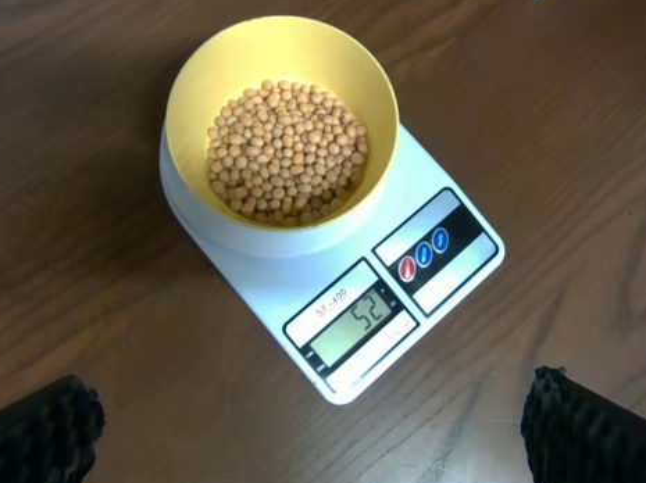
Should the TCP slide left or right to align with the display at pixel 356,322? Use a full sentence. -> Aligning the TCP with the display at pixel 356,322 requires a shift to the right.
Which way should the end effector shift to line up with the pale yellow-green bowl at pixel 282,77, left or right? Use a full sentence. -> Relative to the gripper, the pale yellow-green bowl at pixel 282,77 is on the left.
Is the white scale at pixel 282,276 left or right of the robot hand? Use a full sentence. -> Compared with the jaws, the white scale at pixel 282,276 is off to the left.
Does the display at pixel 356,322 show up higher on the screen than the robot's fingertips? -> Yes.
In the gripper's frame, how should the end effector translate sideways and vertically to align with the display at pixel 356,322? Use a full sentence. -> The in-plane displacement from the gripper axis to the display at pixel 356,322 amounts to 1.0 inches to the right and 3.6 inches down.
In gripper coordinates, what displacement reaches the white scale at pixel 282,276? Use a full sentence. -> In the end effector's frame, the offset from the fingertips to the white scale at pixel 282,276 is 0.8 inches to the left, 2.6 inches down and 6.5 inches forward.
